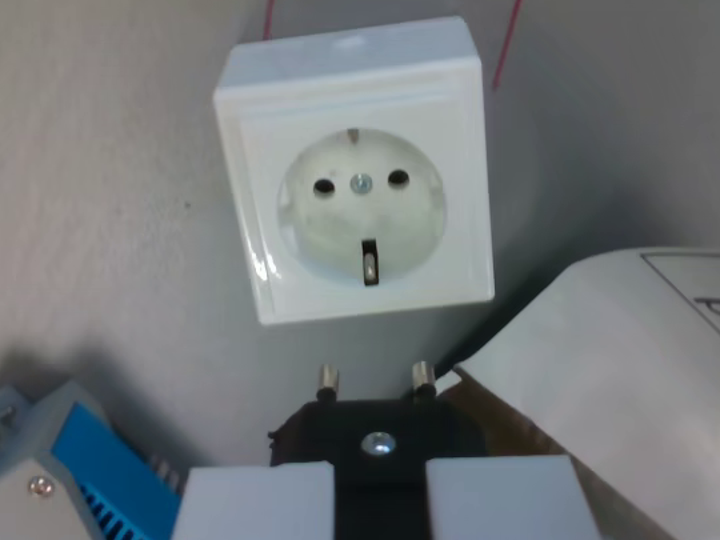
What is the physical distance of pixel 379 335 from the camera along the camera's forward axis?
0.26 m

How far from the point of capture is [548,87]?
22.8cm

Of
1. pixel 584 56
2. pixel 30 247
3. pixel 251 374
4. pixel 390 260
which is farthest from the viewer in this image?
pixel 251 374

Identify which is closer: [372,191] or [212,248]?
[372,191]

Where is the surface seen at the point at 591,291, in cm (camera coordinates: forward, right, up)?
(23.9, 6.8, -0.6)

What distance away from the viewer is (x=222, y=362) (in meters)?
0.27

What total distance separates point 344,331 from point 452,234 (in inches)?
3.19

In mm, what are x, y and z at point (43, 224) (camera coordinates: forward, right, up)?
(246, -96, 14)

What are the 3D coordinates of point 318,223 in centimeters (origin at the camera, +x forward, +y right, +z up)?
(20.8, -1.1, 1.2)

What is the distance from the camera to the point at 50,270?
9.95 inches

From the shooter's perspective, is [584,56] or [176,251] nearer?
[584,56]

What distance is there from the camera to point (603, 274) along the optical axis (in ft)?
0.76

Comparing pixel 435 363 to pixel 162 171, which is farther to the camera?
pixel 435 363

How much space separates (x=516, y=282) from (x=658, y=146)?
58 millimetres

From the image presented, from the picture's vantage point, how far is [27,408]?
26.8 centimetres

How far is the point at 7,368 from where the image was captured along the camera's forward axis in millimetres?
269

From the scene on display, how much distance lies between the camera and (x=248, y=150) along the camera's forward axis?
0.18 m

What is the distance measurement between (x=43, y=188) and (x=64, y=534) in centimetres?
10.4

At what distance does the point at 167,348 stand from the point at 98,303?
26 mm

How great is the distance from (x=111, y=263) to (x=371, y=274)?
0.10 m

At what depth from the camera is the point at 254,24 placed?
0.22 m

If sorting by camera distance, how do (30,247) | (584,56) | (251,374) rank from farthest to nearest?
1. (251,374)
2. (30,247)
3. (584,56)

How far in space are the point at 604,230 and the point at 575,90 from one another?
4.5 cm
